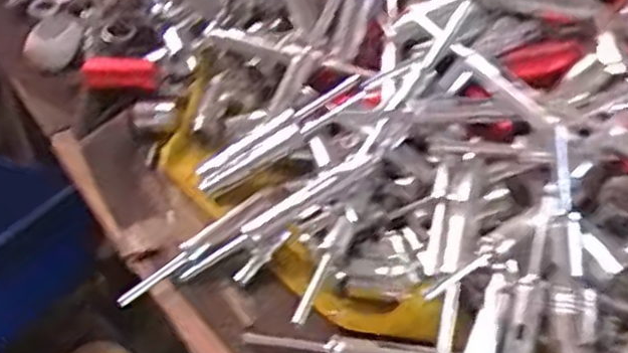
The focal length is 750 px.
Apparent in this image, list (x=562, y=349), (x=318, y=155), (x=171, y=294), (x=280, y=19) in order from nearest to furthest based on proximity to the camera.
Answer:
1. (x=562, y=349)
2. (x=171, y=294)
3. (x=318, y=155)
4. (x=280, y=19)

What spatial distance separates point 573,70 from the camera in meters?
0.545

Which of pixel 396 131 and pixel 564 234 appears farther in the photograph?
pixel 396 131

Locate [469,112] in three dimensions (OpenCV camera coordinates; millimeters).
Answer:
(108, -45, 524)

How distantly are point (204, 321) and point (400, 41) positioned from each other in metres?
0.262

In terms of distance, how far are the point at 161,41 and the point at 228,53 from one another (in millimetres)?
65

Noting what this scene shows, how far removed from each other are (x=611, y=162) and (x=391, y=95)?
159mm

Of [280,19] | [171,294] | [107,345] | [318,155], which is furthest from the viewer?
[107,345]

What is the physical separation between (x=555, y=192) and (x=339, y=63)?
0.213 meters

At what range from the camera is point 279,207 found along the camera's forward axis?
529 mm

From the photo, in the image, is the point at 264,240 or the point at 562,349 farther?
the point at 264,240

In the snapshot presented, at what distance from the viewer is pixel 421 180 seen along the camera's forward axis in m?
0.550

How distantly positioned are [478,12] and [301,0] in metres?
0.164

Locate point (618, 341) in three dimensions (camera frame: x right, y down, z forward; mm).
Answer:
(193, 105, 478)

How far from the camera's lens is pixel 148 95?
64.7 centimetres

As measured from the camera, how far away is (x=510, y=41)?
54.9cm

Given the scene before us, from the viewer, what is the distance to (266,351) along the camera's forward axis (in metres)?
0.494

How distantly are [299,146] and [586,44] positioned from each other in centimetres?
22.9

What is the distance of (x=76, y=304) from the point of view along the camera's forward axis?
3.051 feet

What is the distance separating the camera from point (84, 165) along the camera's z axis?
0.597m

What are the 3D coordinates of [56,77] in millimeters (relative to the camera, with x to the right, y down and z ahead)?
(-231, -89, 671)

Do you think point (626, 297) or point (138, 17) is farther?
point (138, 17)

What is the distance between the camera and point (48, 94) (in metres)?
0.668
